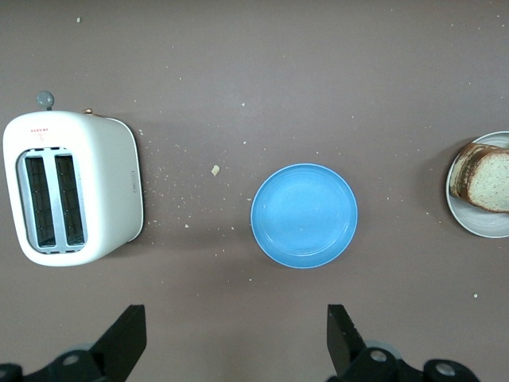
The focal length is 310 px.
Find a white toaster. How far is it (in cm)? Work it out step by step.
Position in the image: (73, 167)
Edges: (65, 112), (82, 263)
Span in the image = √((82 − 65)² + (263 − 112)²) = 152 px
Physical span ≈ 21.1 cm
Depth = focal length × physical span / span in the image = 310 × 21.1 / 152 = 43.0 cm
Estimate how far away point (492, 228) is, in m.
0.58
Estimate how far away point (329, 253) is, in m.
0.59
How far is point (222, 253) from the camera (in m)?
0.60
